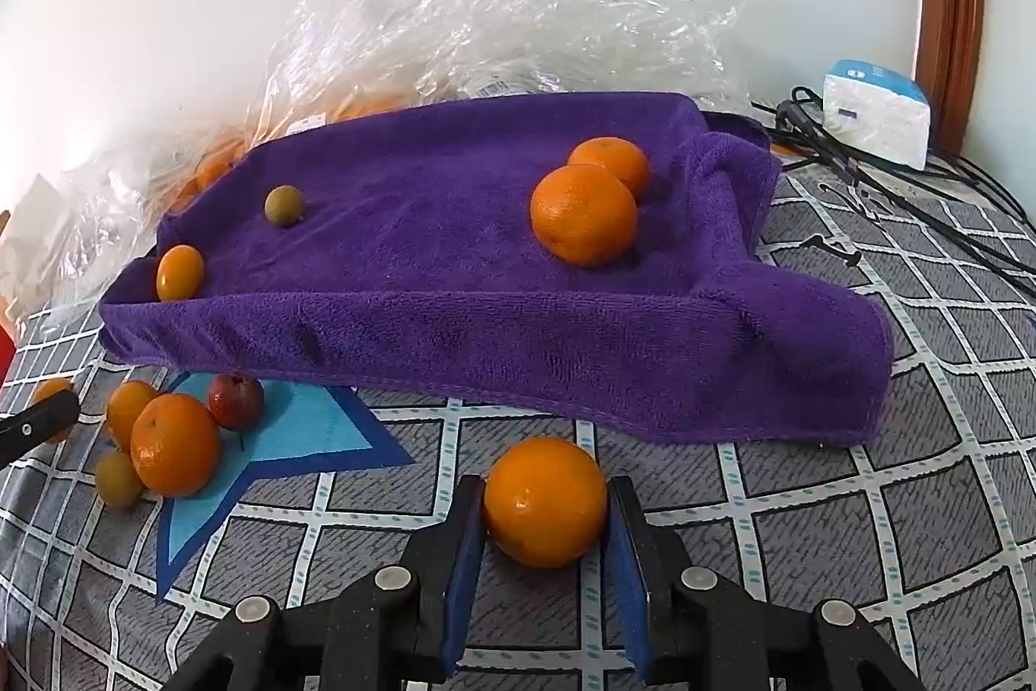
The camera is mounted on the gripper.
Operator: If the robot picked up the plain purple terry towel seen at <415, 276> and carried it to the orange seen at <546, 496>, would that object end up farther from the camera or closer to it than where it started?
Robot: Closer.
Operator: Does the orange seen at <546, 496> come in narrower than 5.9 cm? (Y/N)
Robot: Y.
Operator: To get to the plain purple terry towel seen at <415, 276>, does the orange seen at <546, 496> need to travel up or down in the frame?
Robot: Up.
